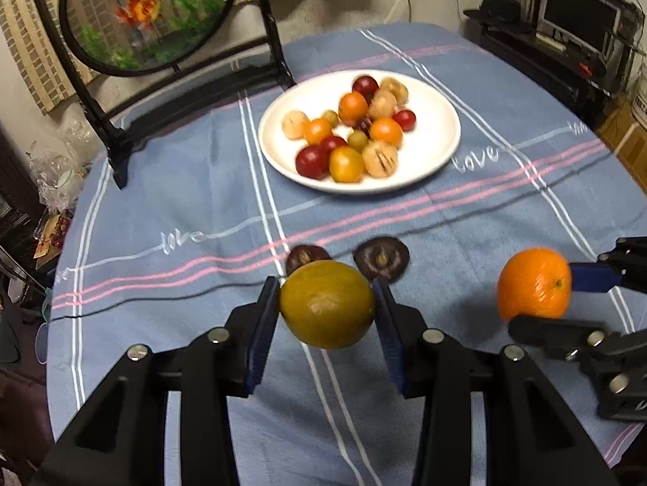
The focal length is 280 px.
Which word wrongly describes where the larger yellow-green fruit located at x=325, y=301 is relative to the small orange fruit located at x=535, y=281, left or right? Right
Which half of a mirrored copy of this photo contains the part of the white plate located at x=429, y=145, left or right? Left
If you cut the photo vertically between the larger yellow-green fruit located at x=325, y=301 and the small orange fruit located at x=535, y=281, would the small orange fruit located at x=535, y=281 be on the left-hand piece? No
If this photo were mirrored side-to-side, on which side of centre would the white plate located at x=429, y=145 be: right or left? Left
